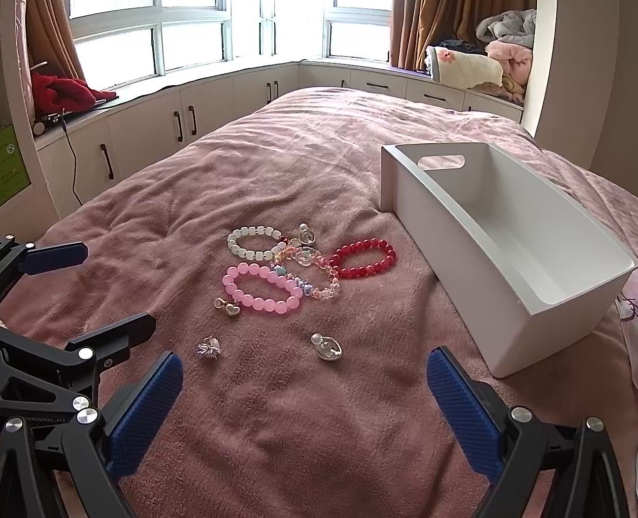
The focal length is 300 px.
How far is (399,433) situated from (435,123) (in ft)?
2.485

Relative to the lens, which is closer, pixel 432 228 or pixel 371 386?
pixel 371 386

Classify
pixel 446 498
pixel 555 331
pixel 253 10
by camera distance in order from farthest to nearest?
pixel 253 10 > pixel 555 331 > pixel 446 498

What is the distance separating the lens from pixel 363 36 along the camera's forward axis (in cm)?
194.8

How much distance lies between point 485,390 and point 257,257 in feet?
0.939

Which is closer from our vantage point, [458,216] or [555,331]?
[555,331]

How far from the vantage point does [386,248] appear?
13.77 inches

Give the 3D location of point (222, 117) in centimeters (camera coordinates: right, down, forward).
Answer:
(-44.1, -66.1, 125.3)

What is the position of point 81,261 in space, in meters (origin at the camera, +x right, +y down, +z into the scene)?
(-0.183, 0.001, 0.181)

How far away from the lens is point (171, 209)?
39.5 centimetres

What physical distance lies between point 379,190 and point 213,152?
32.4cm

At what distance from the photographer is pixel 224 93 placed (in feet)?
3.949

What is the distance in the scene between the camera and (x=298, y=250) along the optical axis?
346mm

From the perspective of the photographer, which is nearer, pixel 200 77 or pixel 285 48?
pixel 200 77

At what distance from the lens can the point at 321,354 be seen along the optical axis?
24.7cm

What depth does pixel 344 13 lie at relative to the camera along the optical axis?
1.824 meters

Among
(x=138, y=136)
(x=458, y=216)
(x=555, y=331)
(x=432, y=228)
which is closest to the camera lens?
(x=555, y=331)

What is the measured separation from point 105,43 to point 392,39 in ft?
6.253

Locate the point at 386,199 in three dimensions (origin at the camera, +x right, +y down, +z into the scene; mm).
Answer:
(95, -84, 415)

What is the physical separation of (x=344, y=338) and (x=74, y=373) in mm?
212

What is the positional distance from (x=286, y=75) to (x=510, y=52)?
139.5 cm

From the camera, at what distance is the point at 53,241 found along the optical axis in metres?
0.317

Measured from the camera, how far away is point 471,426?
0.245 ft
